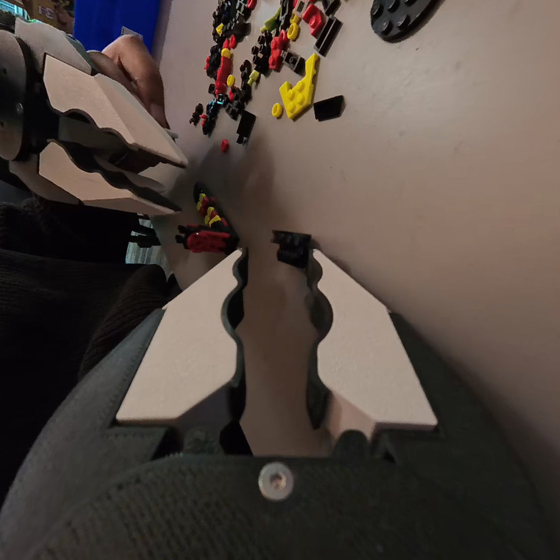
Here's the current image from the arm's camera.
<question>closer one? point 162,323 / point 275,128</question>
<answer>Point 162,323.</answer>
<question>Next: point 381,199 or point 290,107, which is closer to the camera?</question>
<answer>Point 381,199.</answer>
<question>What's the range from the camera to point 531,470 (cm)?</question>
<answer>8.3 cm.</answer>
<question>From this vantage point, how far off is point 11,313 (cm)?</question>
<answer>25.4 cm.</answer>
